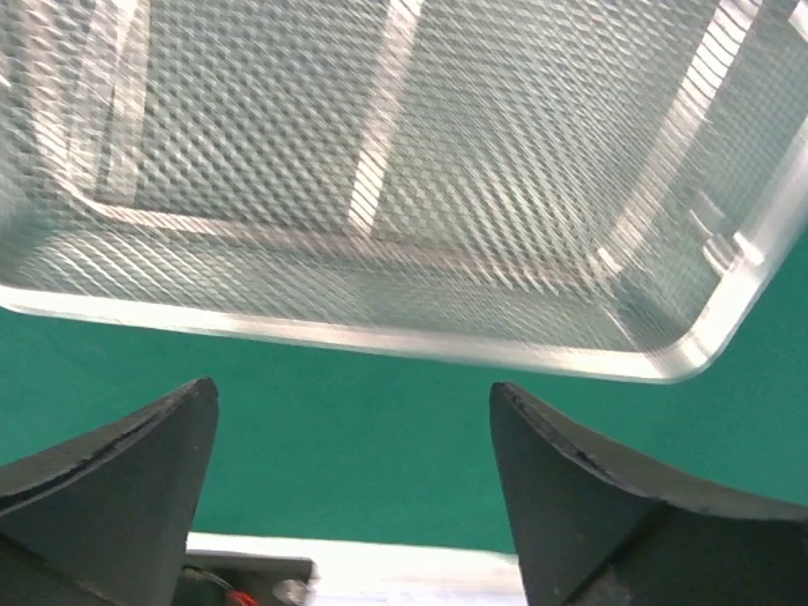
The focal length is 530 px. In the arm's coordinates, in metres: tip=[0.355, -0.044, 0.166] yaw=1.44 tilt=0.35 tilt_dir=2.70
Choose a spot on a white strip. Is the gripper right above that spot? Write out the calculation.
White strip: pixel (366, 172)
Spot straight below the gripper: (336, 212)
Error right in the picture: about 0.015 m
Error up in the picture: about 0.020 m
Picture right, in the arm's axes = (cos(yaw), sin(yaw)) = (cos(1.44), sin(1.44)) = (0.130, 0.991)
Picture up, in the arm's axes = (-sin(yaw), cos(yaw)) = (-0.991, 0.130)
Move = error right * picture right + error up * picture up = 0.015 * (0.130, 0.991) + 0.020 * (-0.991, 0.130) = (-0.018, 0.017) m
Goal = tip + move = (0.355, -0.044) + (-0.018, 0.017) = (0.337, -0.027) m
Distance to move = sqrt((-0.018)^2 + 0.017^2) = 0.025 m
Lined up (within 0.02 m)? 0.025 >= 0.02, so no
